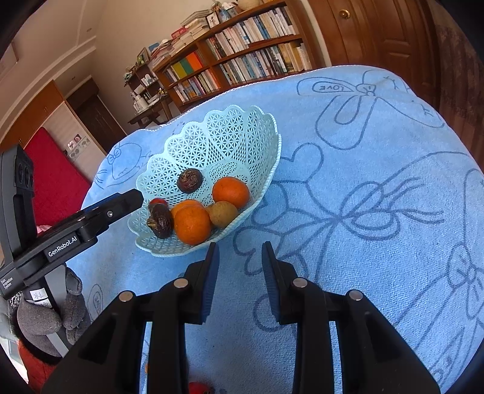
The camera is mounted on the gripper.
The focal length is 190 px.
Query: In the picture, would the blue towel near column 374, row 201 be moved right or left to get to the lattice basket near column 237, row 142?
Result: left
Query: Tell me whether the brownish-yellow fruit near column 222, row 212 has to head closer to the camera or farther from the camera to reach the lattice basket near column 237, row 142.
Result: farther
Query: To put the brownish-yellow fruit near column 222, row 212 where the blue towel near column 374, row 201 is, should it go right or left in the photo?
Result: right
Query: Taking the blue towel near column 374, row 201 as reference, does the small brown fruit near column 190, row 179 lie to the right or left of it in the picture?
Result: left
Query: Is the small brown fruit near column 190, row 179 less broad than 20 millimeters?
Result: no
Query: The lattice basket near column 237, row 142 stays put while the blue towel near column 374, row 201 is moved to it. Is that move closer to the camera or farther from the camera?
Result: farther
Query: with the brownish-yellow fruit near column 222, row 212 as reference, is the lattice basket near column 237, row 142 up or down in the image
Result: up
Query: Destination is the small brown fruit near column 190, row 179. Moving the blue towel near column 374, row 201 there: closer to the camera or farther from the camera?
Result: farther
